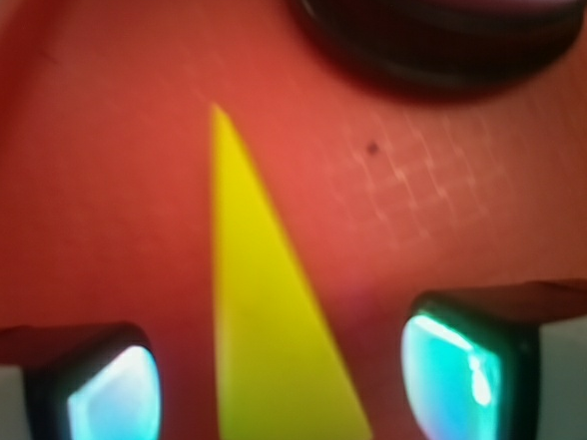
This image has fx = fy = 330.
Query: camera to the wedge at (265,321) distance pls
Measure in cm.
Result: 8.8 centimeters
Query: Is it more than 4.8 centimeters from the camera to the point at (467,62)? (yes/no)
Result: Yes
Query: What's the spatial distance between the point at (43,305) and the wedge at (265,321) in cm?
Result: 6.7 centimeters
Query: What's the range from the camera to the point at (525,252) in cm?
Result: 9.0 centimeters
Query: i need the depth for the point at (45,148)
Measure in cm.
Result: 9.3 centimeters
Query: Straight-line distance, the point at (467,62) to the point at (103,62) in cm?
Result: 10.3 centimeters
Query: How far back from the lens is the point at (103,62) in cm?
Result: 9.4 centimeters
